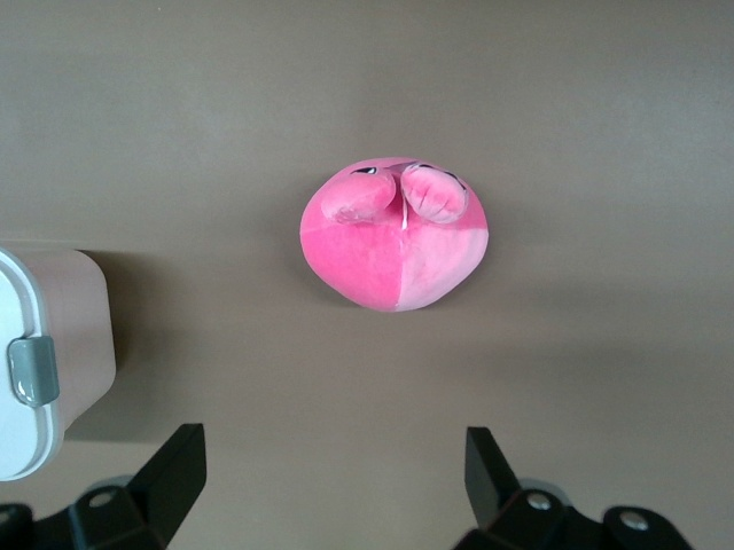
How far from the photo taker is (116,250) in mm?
542

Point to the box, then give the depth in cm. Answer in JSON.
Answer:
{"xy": [47, 368], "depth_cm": 41.4}

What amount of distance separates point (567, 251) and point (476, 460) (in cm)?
43.3

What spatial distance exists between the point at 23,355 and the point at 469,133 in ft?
1.624

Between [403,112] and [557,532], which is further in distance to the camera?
[403,112]

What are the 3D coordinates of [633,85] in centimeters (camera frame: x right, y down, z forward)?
(28.4, -20.6, 47.3)

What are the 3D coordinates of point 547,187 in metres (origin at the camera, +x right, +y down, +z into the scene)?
(0.200, -0.101, 0.498)

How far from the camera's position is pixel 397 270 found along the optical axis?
39.3 cm

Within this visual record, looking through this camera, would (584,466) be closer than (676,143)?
No

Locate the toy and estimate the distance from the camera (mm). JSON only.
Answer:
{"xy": [397, 233], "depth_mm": 377}

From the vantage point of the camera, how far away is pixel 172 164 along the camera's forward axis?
1.701ft

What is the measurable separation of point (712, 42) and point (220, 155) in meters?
0.544

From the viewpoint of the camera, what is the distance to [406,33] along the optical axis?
0.477m

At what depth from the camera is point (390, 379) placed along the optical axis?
0.552 metres

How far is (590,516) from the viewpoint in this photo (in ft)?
1.866

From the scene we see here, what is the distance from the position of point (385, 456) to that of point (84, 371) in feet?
1.216

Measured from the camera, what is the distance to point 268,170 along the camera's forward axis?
0.513m

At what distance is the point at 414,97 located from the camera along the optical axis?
19.25 inches

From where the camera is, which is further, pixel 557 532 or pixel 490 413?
pixel 490 413
